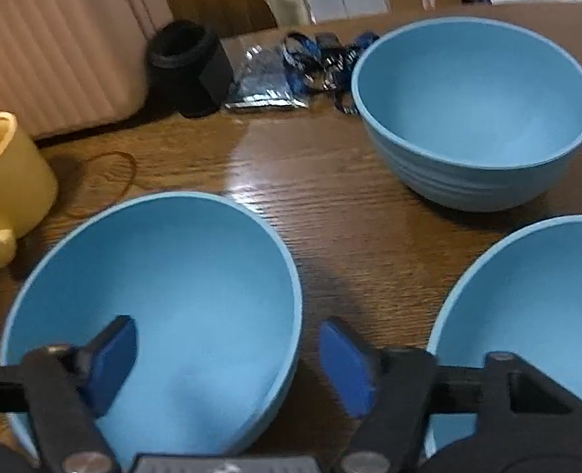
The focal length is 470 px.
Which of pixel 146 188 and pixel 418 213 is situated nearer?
pixel 418 213

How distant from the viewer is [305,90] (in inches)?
14.91

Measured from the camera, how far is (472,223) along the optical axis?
28.1 centimetres

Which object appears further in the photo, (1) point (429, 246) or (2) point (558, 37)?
(2) point (558, 37)

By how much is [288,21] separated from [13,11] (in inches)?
15.12

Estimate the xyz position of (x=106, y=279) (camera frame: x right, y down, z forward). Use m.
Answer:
(-0.103, 0.025, 0.249)

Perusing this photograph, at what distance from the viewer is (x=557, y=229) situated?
0.18m

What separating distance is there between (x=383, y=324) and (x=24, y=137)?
310mm

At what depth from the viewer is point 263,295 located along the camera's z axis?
0.23m

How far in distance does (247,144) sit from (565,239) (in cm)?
25.1

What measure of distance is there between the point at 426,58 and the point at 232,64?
20.8cm

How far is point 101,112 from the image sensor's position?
1.283ft

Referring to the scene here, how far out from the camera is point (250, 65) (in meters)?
0.42

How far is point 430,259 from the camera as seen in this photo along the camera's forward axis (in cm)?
27.2

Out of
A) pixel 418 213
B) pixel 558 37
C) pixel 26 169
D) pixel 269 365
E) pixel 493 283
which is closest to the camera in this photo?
pixel 493 283

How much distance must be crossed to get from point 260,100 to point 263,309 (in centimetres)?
21.2

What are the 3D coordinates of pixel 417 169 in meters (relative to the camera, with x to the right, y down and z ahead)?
(0.066, -0.034, 0.239)

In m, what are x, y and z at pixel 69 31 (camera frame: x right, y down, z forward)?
(-0.174, -0.165, 0.324)

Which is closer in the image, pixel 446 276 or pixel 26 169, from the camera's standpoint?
pixel 446 276

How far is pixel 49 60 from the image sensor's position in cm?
34.3

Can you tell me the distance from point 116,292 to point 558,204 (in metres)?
0.28

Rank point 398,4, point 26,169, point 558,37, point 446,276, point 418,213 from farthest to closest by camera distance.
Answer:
point 398,4 > point 558,37 > point 26,169 > point 418,213 > point 446,276

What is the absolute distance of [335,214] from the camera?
0.31 meters
